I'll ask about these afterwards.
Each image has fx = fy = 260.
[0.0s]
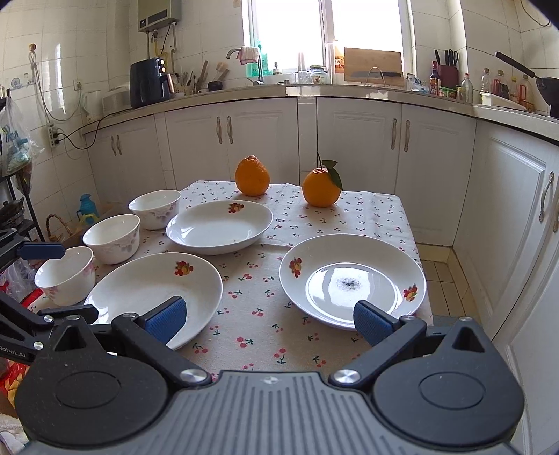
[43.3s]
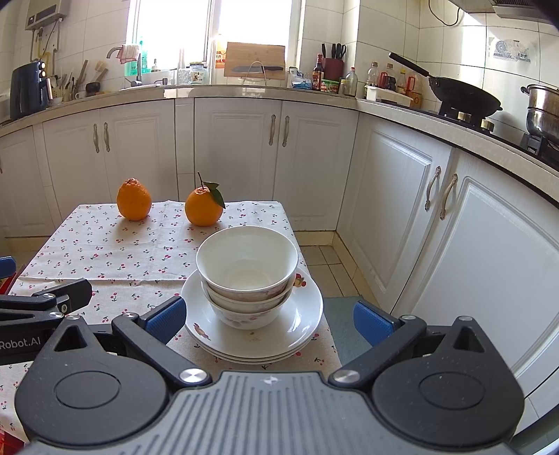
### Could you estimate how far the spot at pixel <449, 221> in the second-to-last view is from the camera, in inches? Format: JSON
{"result_in": 42.0}

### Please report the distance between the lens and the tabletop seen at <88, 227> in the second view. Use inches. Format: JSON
{"result_in": 18.4}

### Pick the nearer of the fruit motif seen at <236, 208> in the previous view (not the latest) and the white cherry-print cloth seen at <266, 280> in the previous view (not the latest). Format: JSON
{"result": "white cherry-print cloth"}

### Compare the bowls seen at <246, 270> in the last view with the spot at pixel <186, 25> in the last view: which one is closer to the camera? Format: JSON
{"result": "bowls seen at <246, 270> in the last view"}

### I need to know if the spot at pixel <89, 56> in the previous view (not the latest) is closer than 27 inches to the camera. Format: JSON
{"result": false}

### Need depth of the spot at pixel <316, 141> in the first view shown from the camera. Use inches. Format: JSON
{"result_in": 43.9}

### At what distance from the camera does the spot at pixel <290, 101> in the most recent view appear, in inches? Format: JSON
{"result_in": 41.0}

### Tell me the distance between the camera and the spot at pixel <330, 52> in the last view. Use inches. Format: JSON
{"result_in": 50.9}

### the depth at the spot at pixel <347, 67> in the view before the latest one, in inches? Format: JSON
{"result_in": 48.1}

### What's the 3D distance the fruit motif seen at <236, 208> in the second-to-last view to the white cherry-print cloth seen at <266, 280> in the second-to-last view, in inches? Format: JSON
{"result_in": 8.1}

